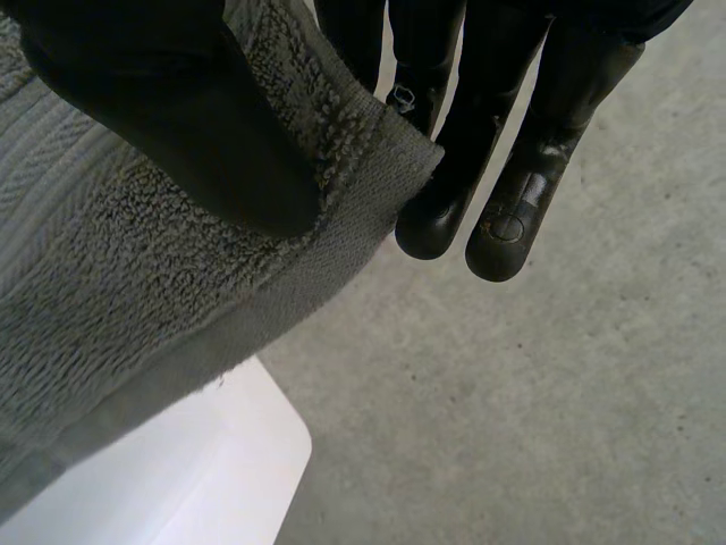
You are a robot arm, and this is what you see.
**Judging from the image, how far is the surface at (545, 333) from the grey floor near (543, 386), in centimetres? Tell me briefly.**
I'd say 9.0 cm.

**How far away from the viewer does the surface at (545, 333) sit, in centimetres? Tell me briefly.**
About 69.5 cm.

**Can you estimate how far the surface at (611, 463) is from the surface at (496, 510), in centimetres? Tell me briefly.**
It comes to 20.6 cm.

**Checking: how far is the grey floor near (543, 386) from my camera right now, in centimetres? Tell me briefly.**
It's 71.2 cm away.

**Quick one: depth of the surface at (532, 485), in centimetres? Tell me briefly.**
I'd estimate 74.6 cm.

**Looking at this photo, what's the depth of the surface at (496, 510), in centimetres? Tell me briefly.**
76.6 cm, roughly.

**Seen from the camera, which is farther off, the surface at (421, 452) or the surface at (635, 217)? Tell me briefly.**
The surface at (421, 452) lies farther out.

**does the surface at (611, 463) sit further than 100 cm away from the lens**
No

